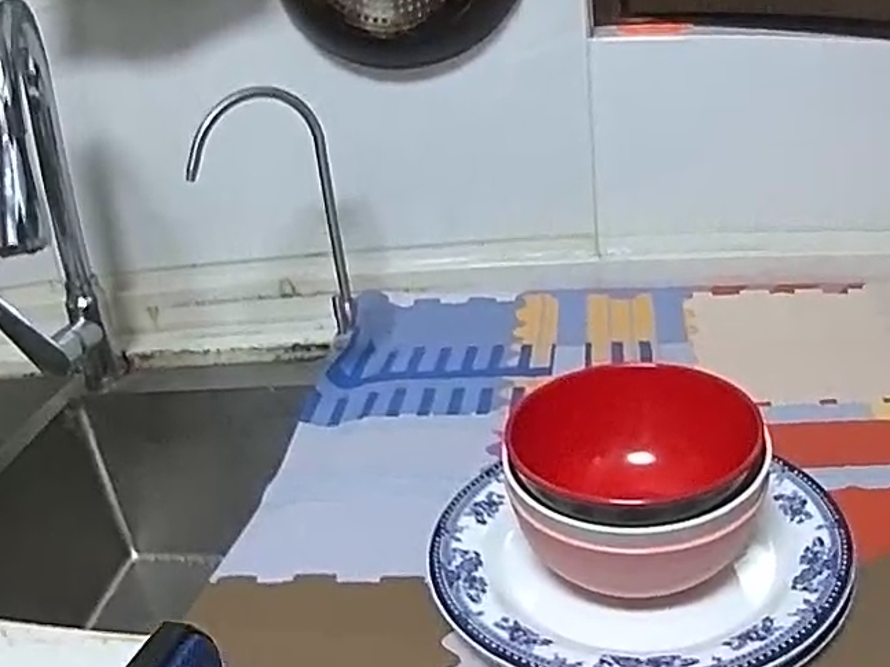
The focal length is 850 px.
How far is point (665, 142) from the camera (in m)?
0.731
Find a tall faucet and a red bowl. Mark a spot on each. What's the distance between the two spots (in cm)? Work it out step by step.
Tall faucet: pixel (26, 171), depth ~ 47.4 cm
Red bowl: pixel (645, 438), depth ~ 43.7 cm
Offset across the image ~ 44.3 cm
Depth offset = 47.4 - 43.7 = 3.7 cm
Distance = sqrt(offset across the image**2 + depth offset**2) = sqrt(44.3**2 + 3.7**2) = 44.5 cm
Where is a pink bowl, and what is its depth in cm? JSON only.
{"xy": [699, 549], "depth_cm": 36.1}
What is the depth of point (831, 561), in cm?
40.1
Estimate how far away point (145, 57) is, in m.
0.687
